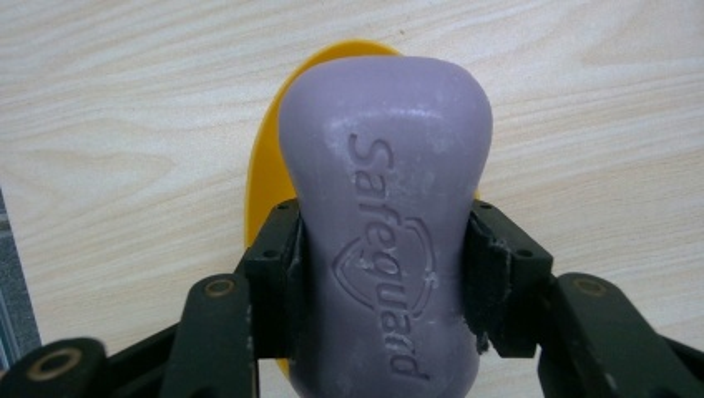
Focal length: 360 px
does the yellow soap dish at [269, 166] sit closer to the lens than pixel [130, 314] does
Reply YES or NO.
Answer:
YES
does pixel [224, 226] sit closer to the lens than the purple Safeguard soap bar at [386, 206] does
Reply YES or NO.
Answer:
NO
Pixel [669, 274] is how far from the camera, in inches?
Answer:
approx. 6.8 inches
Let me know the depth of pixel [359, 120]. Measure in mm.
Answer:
approx. 70 millimetres
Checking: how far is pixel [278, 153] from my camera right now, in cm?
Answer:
approx. 11.8 centimetres
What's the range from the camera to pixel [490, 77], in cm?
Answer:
approx. 17.2 centimetres
